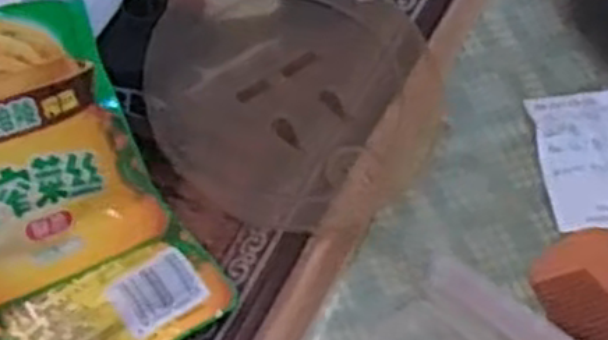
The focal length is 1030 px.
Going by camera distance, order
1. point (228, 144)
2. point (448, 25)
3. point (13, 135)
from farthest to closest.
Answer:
point (448, 25)
point (228, 144)
point (13, 135)

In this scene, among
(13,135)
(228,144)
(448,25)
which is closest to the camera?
(13,135)

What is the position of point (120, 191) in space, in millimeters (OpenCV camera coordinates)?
(-86, 10, 474)

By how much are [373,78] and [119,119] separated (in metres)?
0.135

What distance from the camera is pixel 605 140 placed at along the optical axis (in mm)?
534

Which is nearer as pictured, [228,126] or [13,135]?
[13,135]

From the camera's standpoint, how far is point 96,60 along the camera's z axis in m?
0.490

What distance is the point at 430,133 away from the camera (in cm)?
53.2

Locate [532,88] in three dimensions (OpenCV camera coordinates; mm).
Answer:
(118, -42, 549)

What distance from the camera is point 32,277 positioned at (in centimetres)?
45.4

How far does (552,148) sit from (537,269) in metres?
0.070

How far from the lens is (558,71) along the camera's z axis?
1.822ft

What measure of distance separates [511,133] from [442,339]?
0.393 feet

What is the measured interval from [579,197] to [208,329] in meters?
0.195

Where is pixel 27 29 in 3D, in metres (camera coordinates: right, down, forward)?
(-0.129, -0.065, 0.468)

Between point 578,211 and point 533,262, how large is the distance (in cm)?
3.6

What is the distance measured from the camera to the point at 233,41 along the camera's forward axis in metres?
0.533

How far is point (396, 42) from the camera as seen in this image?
1.797ft

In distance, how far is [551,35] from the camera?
56.9 cm

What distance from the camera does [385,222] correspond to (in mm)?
511

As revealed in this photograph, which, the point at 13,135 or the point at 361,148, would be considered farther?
the point at 361,148

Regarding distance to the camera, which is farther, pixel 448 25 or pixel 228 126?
pixel 448 25

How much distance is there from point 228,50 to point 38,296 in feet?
0.533
